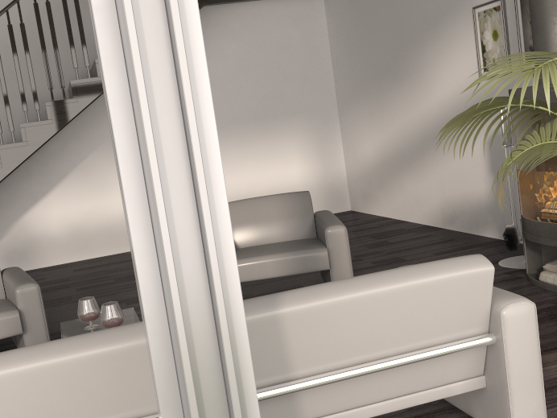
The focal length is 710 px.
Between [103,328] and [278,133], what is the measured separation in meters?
5.41

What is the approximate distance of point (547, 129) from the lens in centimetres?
297

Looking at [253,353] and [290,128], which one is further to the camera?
[290,128]

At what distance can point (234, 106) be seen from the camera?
8.52m

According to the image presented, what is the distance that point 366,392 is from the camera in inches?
97.1

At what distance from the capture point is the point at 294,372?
7.64 ft

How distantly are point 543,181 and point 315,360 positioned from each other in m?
3.00

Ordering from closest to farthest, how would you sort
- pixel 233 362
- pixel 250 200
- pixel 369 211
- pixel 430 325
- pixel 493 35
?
pixel 233 362 < pixel 430 325 < pixel 250 200 < pixel 493 35 < pixel 369 211

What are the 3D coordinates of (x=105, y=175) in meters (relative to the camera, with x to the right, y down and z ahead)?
(-1.99, -0.38, 8.13)

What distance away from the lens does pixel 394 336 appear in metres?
2.41

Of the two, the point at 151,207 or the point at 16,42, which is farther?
the point at 16,42

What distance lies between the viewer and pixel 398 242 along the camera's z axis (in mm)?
6566

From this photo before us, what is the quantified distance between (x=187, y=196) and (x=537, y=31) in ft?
10.8

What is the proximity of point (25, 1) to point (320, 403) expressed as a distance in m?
6.73

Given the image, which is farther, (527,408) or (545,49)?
(545,49)

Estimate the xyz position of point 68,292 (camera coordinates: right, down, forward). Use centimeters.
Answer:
(-191, 76, 638)

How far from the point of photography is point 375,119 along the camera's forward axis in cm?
797

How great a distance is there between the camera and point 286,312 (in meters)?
2.23

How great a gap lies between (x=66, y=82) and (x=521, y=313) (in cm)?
655

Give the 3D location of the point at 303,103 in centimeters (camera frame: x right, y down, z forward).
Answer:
(30, -129, 878)

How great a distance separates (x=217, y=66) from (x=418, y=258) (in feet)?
12.6

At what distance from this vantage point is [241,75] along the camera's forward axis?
28.0ft

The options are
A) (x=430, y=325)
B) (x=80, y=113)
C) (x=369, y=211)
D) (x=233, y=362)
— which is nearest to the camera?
(x=233, y=362)
